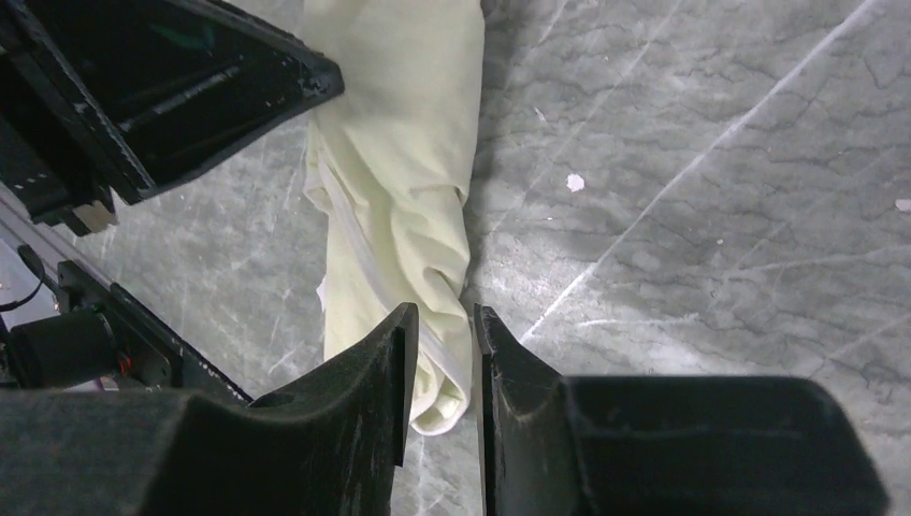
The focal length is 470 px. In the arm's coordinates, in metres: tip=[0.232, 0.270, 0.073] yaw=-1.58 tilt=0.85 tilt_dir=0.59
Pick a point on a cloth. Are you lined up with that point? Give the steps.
Cloth: pixel (393, 133)
Where the gripper would land if it went straight down: (529, 275)
Error right in the image ≈ -0.043 m
Error up in the image ≈ 0.059 m
Image right, in the arm's axes = (cos(yaw), sin(yaw)) = (cos(-1.58), sin(-1.58)) = (-0.009, -1.000)
Image up, in the arm's axes = (-sin(yaw), cos(yaw)) = (1.000, -0.009)
Move = error right × image right + error up × image up = -0.043 × (-0.009, -1.000) + 0.059 × (1.000, -0.009) = (0.059, 0.042) m
Goal = tip + move = (0.232, 0.270) + (0.059, 0.042) = (0.291, 0.312) m
Distance to move = √(0.059² + 0.042²) = 0.072 m
Lined up (within 0.02 m)? 0.072 ≥ 0.02, so no
